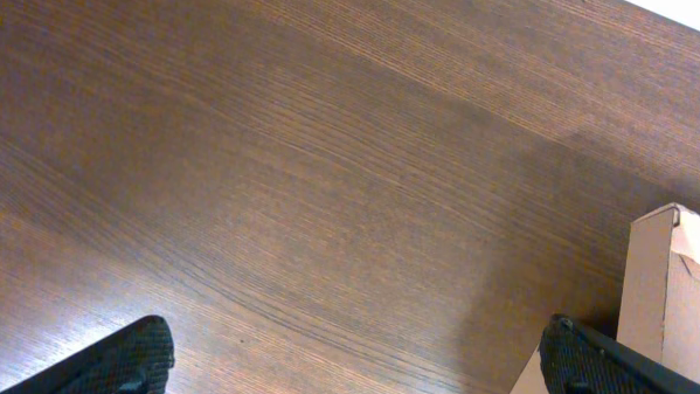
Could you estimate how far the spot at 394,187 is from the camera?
Approximately 36.2 centimeters
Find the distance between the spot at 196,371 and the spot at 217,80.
Approximately 28.2 centimeters
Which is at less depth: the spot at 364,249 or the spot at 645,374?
The spot at 645,374
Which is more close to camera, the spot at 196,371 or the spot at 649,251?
The spot at 649,251
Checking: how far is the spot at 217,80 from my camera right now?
Approximately 37.0 centimeters
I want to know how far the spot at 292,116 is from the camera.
Approximately 36.6 centimeters
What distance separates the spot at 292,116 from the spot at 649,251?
Approximately 32.3 centimeters
